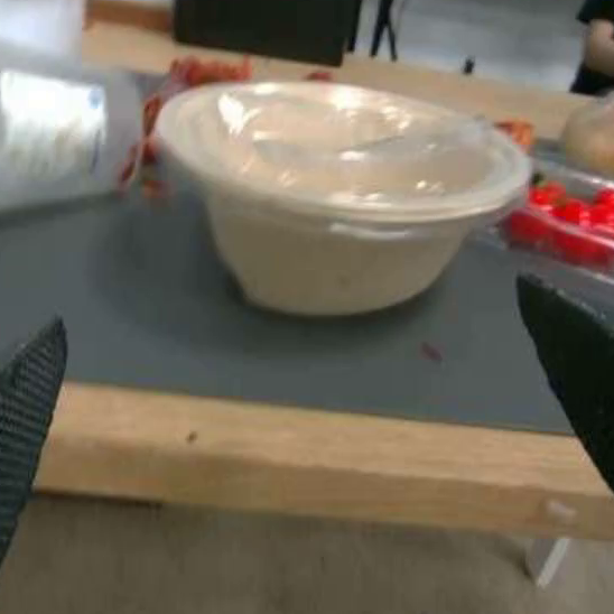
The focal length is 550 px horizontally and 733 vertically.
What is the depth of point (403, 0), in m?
2.77
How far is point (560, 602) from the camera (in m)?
1.12
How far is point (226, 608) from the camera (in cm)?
102.6
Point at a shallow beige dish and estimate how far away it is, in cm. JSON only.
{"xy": [383, 212], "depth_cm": 22.1}
